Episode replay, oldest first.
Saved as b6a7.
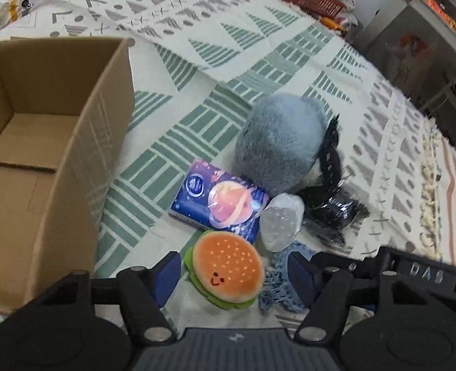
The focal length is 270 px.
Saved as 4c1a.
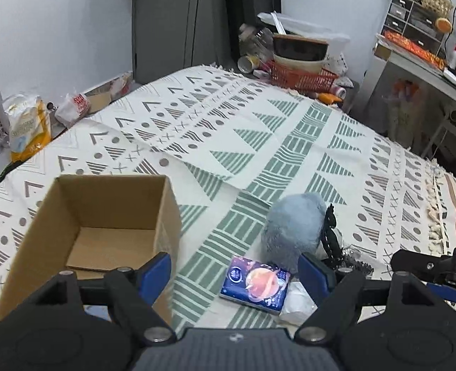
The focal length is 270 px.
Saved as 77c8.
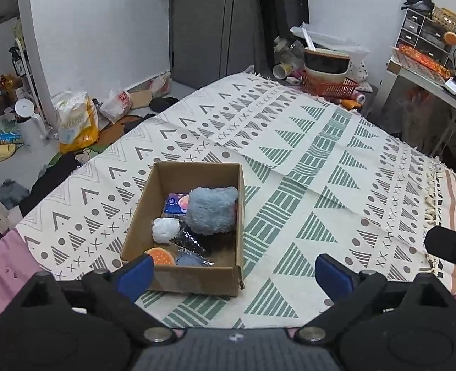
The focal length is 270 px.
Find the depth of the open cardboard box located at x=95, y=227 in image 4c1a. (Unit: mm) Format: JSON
{"estimate_mm": 334}
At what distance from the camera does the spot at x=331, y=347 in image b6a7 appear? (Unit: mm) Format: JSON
{"estimate_mm": 54}
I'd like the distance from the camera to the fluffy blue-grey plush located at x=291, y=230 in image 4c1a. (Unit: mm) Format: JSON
{"estimate_mm": 275}
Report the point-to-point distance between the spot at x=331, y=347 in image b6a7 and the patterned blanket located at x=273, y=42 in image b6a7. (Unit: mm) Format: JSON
{"estimate_mm": 444}
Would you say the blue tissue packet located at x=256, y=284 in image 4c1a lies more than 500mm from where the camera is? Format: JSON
{"estimate": false}
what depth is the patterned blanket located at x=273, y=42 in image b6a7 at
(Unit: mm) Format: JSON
{"estimate_mm": 394}
